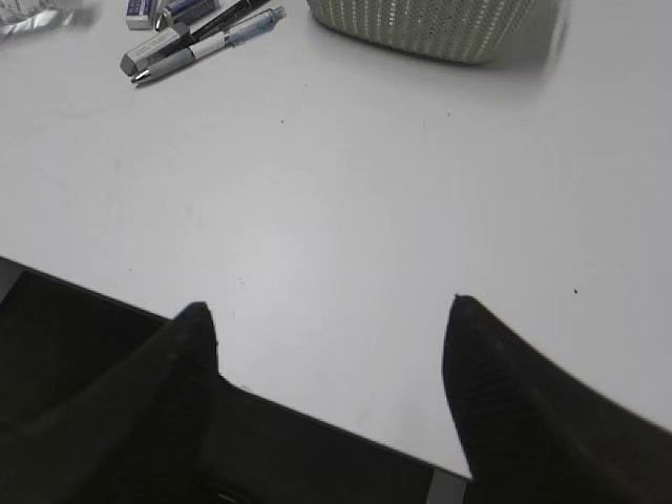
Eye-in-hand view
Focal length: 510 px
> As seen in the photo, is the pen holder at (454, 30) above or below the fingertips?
Above.
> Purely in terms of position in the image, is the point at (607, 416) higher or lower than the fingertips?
Lower.
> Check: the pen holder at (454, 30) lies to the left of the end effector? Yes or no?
No.
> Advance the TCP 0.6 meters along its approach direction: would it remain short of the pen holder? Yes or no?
No.
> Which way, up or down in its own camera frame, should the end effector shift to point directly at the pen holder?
Up.
